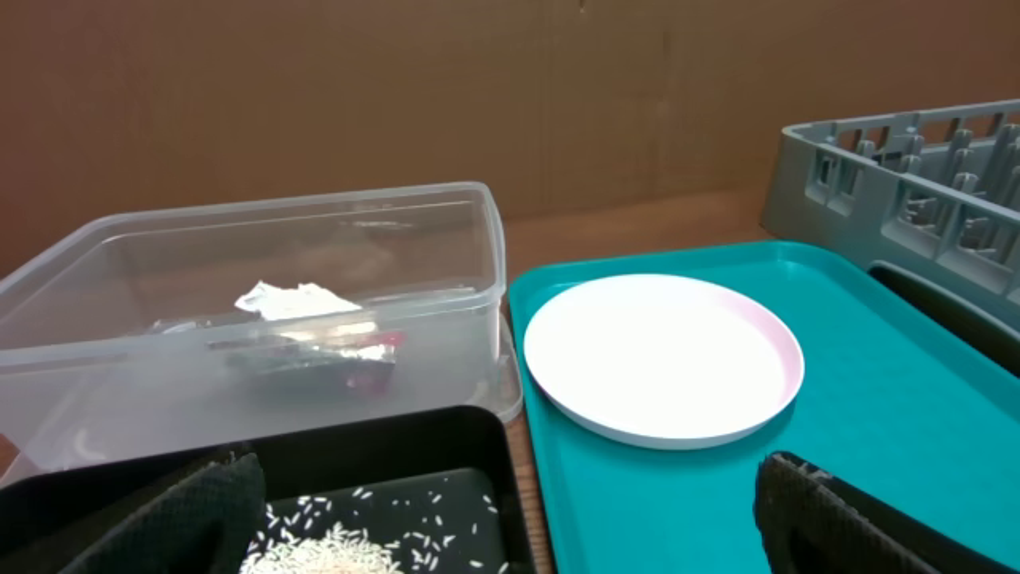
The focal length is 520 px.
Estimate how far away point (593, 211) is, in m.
0.634
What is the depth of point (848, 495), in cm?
7.4
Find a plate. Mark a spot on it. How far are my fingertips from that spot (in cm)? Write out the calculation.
Where the fingertips would meet: at (507, 472), depth ~ 9.5 cm
Plate: at (663, 359), depth ~ 37.1 cm
Ahead = object depth - fingertip depth = 37.1 - 9.5 = 27.6 cm
Right of the fingertips ~ 10.9 cm
Down from the fingertips ~ 1.7 cm
Distance = sqrt(ahead**2 + right**2 + down**2) = sqrt(27.6**2 + 10.9**2 + 1.7**2) = 29.7 cm
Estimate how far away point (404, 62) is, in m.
0.525
